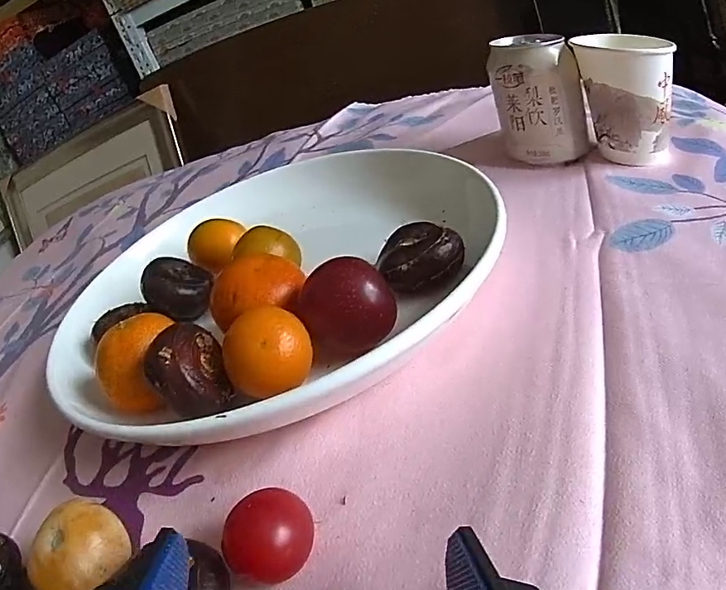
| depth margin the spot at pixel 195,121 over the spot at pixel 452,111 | 68.1 centimeters |
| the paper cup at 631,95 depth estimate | 27.7 centimeters |
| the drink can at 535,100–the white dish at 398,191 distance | 11.5 centimeters |
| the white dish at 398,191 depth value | 32.5 centimeters |
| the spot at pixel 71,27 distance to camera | 125.3 centimeters |
